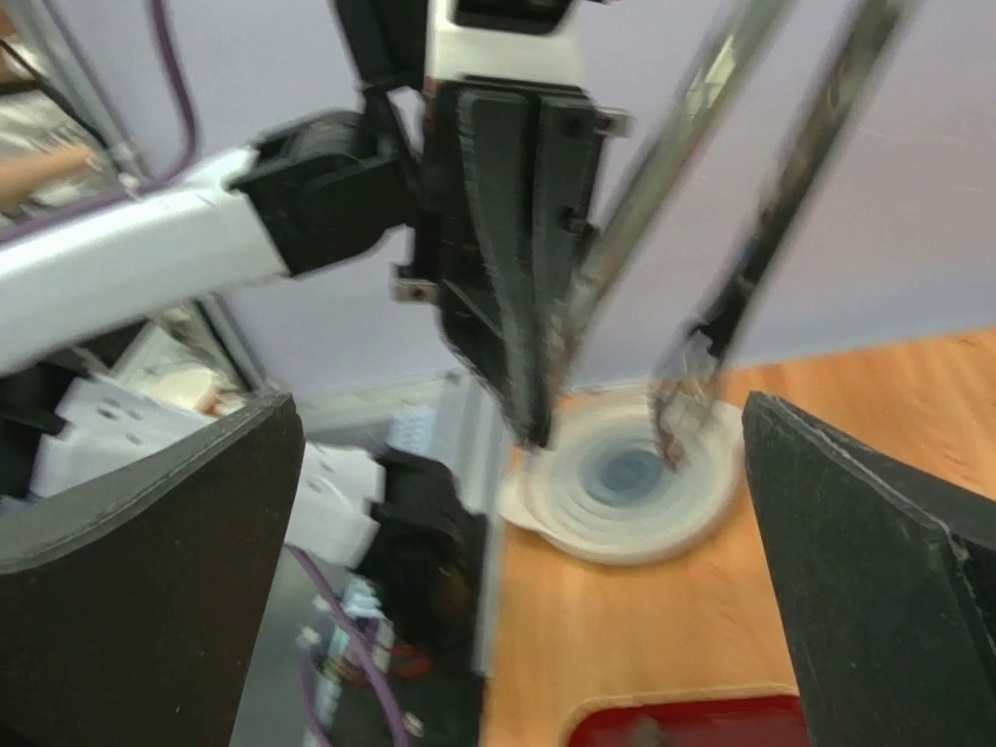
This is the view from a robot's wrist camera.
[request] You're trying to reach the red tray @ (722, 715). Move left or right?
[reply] right
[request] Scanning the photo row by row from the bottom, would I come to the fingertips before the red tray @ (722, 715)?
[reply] no
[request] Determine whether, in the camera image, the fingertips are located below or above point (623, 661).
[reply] above
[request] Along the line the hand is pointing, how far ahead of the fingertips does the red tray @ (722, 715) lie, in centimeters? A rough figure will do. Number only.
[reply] 3
